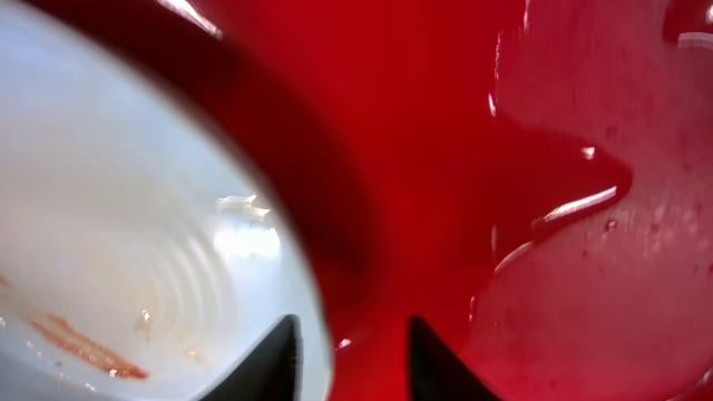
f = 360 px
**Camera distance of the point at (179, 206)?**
10.6 cm from the camera.

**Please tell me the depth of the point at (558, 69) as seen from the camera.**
Estimated at 7.9 cm.

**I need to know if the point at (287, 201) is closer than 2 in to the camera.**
nope

